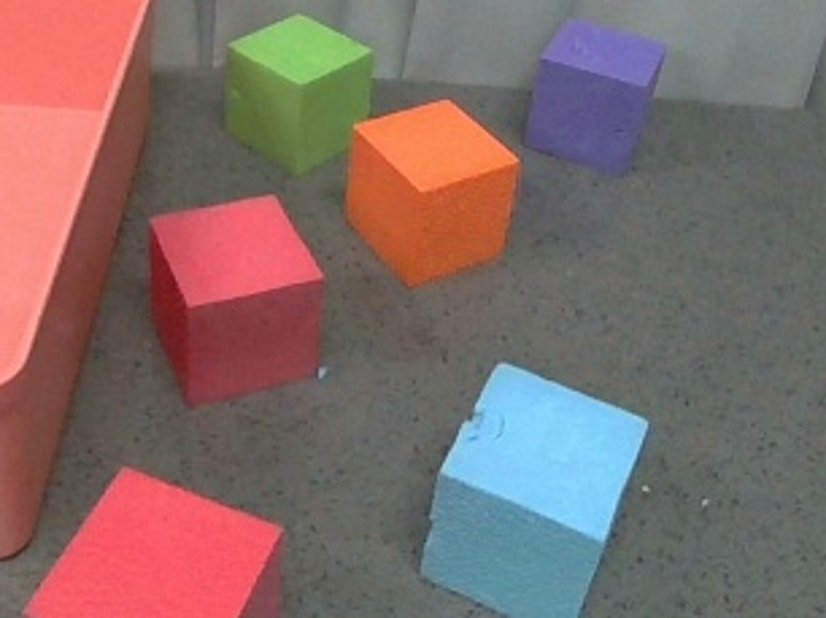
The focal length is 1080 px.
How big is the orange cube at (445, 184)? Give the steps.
Physical size ≈ 9.2 cm
Edge pixels: (350, 216), (516, 161)
Size in pixels = √((516 − 350)² + (216 − 161)²) = 175 px
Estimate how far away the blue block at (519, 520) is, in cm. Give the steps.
Physical size ≈ 8.2 cm
Edge pixels: (486, 605), (571, 392)
Size in pixels = √((571 − 486)² + (605 − 392)²) = 229 px
Distance from the camera = focal length × physical size ÷ size in pixels = 1080 × 8.2 ÷ 229 = 38.7 cm
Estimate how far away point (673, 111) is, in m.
0.699
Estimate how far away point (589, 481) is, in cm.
36.5
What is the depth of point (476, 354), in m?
0.500
